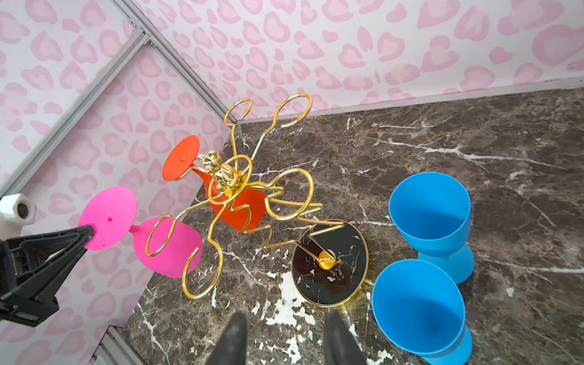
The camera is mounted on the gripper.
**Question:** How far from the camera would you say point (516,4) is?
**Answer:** Roughly 43.0 cm from the viewpoint.

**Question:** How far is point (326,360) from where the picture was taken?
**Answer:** 8.8 cm, roughly.

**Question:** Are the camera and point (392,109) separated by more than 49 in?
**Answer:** No

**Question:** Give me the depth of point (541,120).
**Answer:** 46.1 cm or so.

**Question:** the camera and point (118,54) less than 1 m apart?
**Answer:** Yes

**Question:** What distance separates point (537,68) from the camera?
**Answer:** 49.7 cm, roughly.

